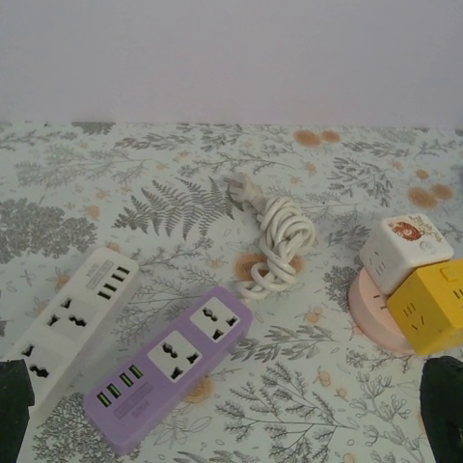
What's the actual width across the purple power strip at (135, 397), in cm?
5.3

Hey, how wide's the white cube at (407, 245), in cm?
5.3

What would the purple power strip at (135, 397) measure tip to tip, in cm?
15.8

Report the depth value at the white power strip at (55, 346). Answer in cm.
33.7

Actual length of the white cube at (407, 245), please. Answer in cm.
7.5

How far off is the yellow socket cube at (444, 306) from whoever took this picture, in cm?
34.4

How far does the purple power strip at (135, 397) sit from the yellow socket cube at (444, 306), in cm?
26.1

